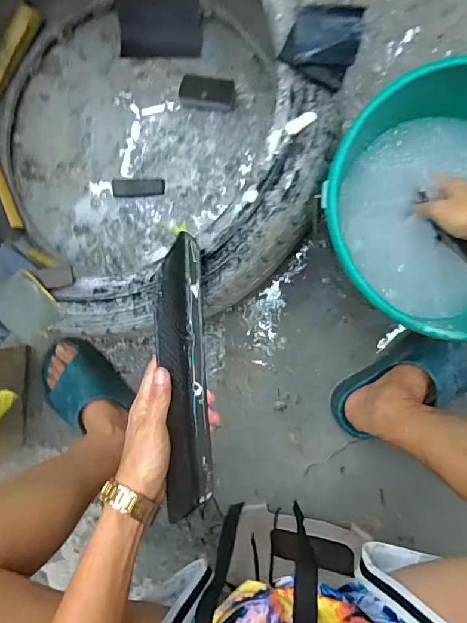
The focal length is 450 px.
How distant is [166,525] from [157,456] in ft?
1.330

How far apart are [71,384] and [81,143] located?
40.0cm

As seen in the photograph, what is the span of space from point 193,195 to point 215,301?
275mm

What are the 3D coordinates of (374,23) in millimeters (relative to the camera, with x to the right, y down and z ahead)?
(217, -443, 692)

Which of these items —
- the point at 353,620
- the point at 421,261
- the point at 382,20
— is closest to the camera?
the point at 353,620

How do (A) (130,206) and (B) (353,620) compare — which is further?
(A) (130,206)

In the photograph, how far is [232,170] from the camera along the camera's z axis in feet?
2.392

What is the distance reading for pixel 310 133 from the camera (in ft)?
1.595

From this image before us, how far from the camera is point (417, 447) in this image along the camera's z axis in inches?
20.34

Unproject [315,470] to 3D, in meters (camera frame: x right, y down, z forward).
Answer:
(0.132, 0.255, 0.721)

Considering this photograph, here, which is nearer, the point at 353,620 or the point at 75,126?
the point at 353,620

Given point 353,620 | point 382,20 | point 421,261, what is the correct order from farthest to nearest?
point 382,20 → point 421,261 → point 353,620

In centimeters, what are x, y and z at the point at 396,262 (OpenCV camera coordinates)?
(20.4, -6.1, 56.2)

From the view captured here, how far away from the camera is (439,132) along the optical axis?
1.796 feet

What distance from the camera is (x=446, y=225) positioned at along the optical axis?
50.4 centimetres

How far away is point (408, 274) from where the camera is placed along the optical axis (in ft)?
1.848

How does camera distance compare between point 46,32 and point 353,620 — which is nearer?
point 353,620

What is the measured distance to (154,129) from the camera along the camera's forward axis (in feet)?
2.414

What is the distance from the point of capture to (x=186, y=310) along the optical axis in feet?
1.522

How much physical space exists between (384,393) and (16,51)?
2.476 ft

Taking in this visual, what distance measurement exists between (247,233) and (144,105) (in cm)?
37.9

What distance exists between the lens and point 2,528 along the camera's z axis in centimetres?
38.9

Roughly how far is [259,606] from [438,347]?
0.396 m
